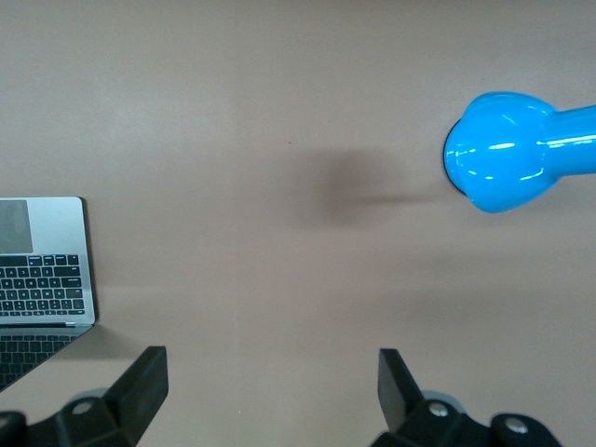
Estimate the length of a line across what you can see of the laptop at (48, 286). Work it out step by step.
Real size ≈ 23.9 cm
Edges: (48, 197), (48, 358)
Size in pixels = 358 - 197 = 161 px
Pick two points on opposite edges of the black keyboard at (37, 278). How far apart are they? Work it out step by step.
Real size ≈ 9.9 cm
Edges: (35, 256), (42, 315)
Size in pixels = √((42 - 35)² + (315 - 256)²) = 59 px
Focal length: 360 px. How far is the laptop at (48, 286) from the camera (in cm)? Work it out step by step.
Depth = focal length · real size / size in pixels = 360 · 23.9 / 161 = 53.4 cm
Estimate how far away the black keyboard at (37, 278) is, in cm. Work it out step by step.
Depth = focal length · real size / size in pixels = 360 · 9.9 / 59 = 60.4 cm
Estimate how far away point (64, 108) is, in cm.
54.6
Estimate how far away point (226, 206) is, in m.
0.571
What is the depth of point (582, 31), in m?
0.539
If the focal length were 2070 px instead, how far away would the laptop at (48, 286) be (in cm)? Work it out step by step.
Depth = focal length · real size / size in pixels = 2070 · 23.9 / 161 = 307.3 cm
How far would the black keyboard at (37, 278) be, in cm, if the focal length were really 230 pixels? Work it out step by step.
Depth = focal length · real size / size in pixels = 230 · 9.9 / 59 = 38.6 cm
